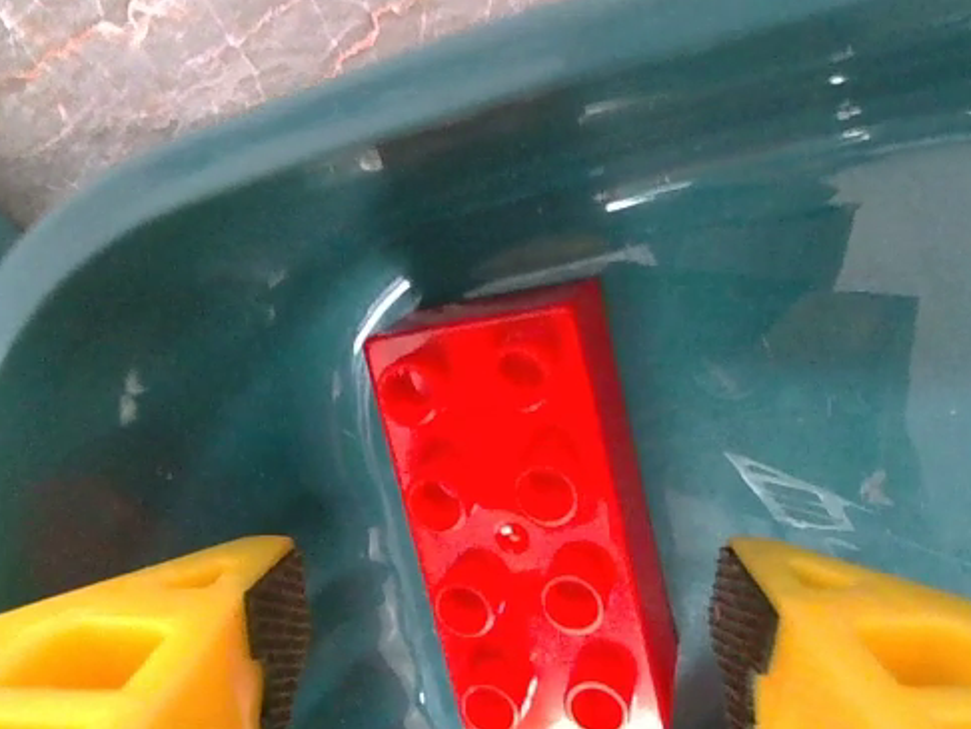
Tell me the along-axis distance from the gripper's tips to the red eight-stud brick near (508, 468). 0.016 meters
